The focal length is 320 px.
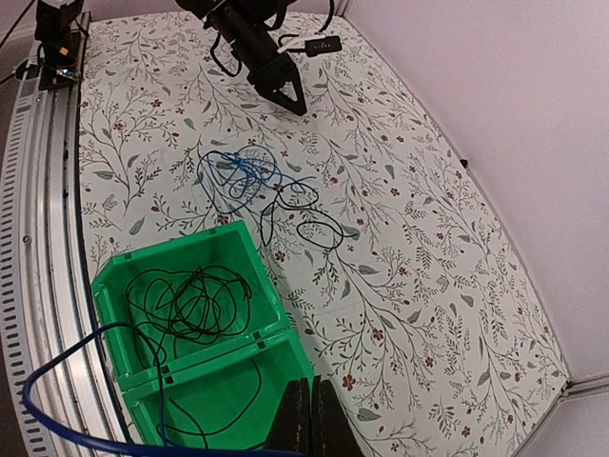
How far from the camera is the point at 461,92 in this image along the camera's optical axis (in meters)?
0.624

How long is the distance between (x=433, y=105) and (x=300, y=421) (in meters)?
0.782

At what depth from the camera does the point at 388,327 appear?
40.9 cm

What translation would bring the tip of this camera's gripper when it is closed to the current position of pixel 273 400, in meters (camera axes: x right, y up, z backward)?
(-0.037, -0.141, -0.229)

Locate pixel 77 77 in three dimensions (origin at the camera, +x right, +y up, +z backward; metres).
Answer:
(-0.410, 0.266, -0.441)

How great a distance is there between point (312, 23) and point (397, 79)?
0.279 m

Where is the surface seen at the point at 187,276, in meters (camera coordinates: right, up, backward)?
(-0.136, -0.058, -0.354)

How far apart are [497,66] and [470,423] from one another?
648 mm

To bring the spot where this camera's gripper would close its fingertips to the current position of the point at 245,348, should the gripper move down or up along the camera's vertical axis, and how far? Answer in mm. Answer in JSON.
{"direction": "down", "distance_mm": 56}

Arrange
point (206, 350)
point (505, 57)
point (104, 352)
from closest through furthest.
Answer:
point (206, 350) < point (104, 352) < point (505, 57)

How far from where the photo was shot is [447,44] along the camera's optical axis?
0.611 m

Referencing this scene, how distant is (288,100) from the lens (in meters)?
0.464

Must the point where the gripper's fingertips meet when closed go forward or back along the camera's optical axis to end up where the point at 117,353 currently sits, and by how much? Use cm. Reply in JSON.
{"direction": "forward", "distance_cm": 16.7}

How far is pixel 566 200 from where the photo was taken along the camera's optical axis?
1.539 feet

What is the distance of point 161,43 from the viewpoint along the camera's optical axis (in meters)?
0.551

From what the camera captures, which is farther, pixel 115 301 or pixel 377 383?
pixel 377 383

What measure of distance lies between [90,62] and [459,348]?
32.11 inches

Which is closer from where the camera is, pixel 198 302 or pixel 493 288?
pixel 198 302

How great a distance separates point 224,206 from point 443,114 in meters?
0.557

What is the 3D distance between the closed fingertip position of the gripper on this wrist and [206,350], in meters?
0.198

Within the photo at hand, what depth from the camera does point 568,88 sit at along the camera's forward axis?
0.410 meters

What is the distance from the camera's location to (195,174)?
1.413ft

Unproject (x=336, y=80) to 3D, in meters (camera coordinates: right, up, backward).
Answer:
(0.065, 0.309, -0.641)

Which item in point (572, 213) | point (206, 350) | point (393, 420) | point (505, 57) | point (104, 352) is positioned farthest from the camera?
point (505, 57)

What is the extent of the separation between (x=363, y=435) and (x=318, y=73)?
2.129 ft

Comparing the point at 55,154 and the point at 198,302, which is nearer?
the point at 198,302

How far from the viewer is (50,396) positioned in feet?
0.794
